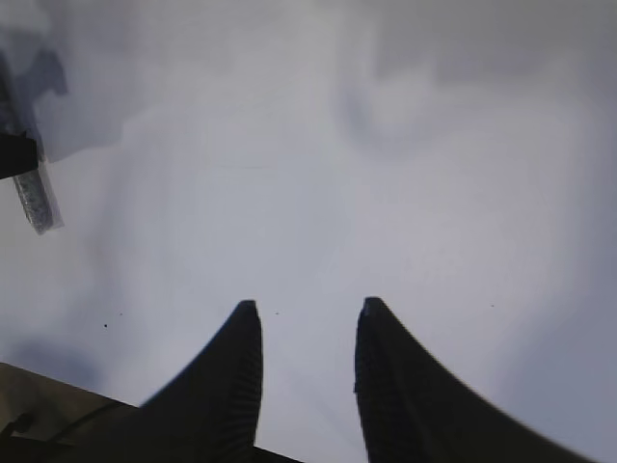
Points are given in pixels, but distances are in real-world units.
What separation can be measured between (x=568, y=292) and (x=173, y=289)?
0.823 feet

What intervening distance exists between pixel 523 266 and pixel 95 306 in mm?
306

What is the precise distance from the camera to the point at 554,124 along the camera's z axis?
0.763 feet

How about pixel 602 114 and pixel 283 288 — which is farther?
pixel 283 288

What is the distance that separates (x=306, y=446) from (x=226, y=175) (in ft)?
0.657

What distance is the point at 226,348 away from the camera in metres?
0.091

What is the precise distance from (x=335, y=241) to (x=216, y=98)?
0.113 meters

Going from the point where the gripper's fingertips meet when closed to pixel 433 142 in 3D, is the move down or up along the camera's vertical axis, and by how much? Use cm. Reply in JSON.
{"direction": "up", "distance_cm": 6.3}

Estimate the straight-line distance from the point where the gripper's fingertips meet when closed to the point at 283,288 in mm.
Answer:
190

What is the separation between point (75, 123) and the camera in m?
0.328

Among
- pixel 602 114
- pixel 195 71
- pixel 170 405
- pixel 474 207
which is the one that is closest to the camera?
pixel 170 405

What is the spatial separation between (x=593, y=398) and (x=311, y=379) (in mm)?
166

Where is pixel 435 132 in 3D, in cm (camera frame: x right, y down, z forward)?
(6.6, -4.3, 25.1)

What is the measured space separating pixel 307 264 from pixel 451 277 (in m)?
0.087

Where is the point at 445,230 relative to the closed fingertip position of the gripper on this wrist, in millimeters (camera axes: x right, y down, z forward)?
(77, -16, 143)

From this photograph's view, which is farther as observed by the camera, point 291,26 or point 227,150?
point 227,150

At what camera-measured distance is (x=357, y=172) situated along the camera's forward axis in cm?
27.1

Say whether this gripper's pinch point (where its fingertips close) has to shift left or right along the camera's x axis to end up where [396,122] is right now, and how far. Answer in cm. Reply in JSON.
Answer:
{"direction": "right", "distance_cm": 4.8}

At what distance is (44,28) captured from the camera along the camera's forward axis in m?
0.316

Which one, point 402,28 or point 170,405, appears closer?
point 170,405

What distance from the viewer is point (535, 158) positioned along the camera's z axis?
0.239 m

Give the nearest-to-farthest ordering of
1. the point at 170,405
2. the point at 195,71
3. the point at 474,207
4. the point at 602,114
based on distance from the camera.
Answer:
the point at 170,405 < the point at 602,114 < the point at 474,207 < the point at 195,71

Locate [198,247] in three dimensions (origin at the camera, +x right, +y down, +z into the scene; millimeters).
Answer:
(-77, 23, 323)

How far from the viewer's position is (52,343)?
1.306 ft

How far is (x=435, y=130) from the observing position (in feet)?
0.825

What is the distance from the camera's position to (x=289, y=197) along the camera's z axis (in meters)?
0.290

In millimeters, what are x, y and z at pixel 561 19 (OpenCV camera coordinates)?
(116, -89, 220)
